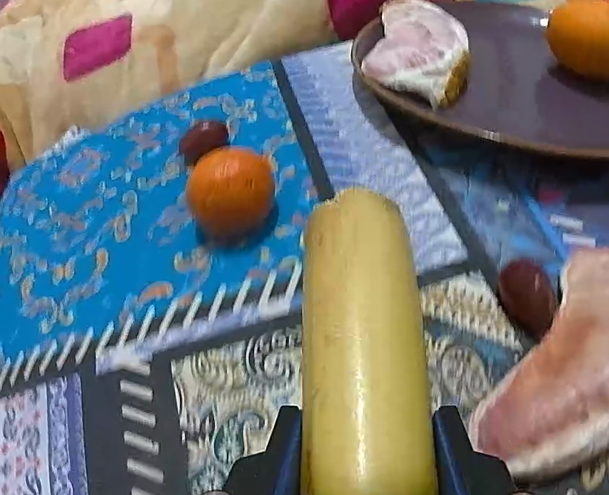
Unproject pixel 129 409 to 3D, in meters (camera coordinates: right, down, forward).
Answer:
(-0.065, 0.055, 0.143)

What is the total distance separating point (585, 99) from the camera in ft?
0.678

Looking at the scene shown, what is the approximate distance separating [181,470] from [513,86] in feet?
0.810

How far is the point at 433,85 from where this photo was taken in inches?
7.91

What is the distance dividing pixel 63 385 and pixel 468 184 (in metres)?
0.188

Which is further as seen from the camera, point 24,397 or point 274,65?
point 274,65

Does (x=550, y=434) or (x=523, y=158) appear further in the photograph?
(x=523, y=158)

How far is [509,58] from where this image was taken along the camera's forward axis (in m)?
0.241

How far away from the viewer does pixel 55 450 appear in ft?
0.446

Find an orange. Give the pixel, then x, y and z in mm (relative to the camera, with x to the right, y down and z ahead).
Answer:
[597,38], at (156, -125, 188)

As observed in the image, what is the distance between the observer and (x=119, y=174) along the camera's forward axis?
23.2 cm

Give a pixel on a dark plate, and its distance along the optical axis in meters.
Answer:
[550, 103], 0.207 meters

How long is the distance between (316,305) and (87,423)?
0.099 m

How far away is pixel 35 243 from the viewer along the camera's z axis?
0.212m

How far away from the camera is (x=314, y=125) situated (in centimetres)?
22.6

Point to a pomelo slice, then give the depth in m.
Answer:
[421, 45], 0.211 m

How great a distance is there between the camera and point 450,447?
0.287ft

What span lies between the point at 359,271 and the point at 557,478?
3.41 inches

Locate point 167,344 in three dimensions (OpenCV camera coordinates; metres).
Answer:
(-0.052, 0.034, 0.157)

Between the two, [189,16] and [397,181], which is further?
[189,16]
